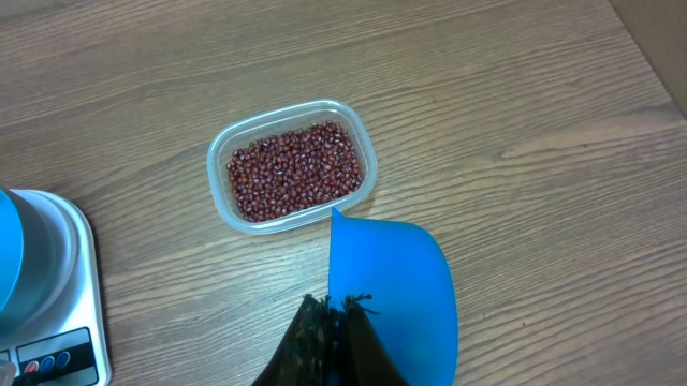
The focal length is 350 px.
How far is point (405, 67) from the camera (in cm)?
45.8
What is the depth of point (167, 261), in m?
0.381
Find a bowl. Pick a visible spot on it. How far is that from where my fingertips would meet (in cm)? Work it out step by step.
Where the fingertips would meet: at (339, 318), depth ≈ 9.5 cm
Bowl: at (294, 117), depth ≈ 36.4 cm
Ahead = object depth - fingertip depth = 36.4 - 9.5 = 26.9 cm
Right of the fingertips ≈ -4.8 cm
Down from the fingertips ≈ -11.2 cm
Distance = sqrt(ahead^2 + right^2 + down^2) = sqrt(26.9^2 + (-4.8)^2 + (-11.2)^2) = 29.5 cm
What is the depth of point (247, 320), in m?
0.367
